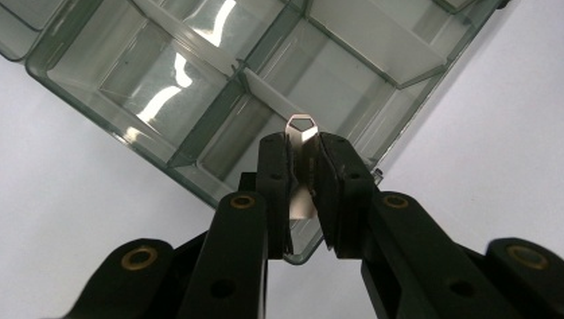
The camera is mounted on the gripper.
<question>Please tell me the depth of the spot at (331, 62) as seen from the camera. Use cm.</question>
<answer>15.2 cm.</answer>
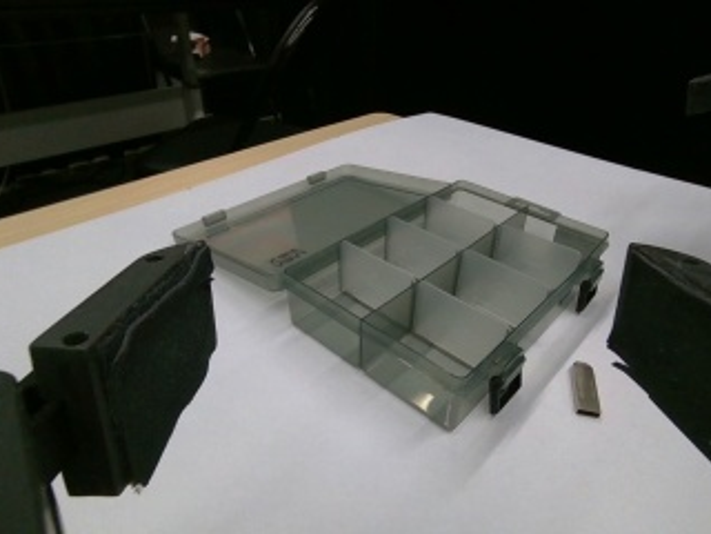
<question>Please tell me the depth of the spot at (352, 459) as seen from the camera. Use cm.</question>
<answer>23.2 cm.</answer>
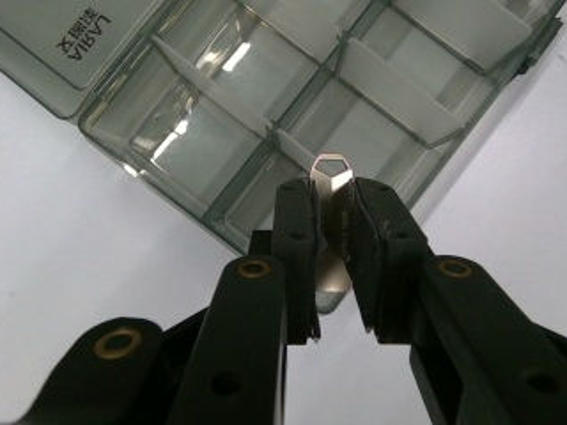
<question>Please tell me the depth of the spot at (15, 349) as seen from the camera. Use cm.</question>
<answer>20.0 cm.</answer>
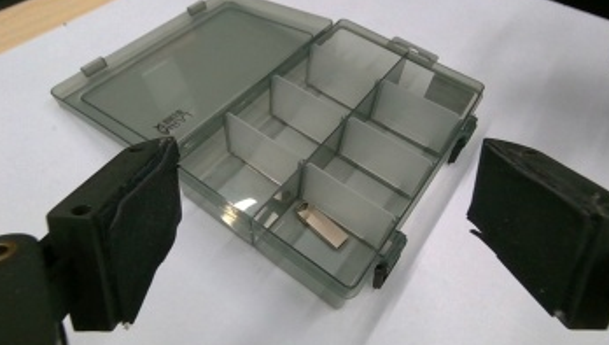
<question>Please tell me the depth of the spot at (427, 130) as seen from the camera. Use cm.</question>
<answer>28.3 cm.</answer>
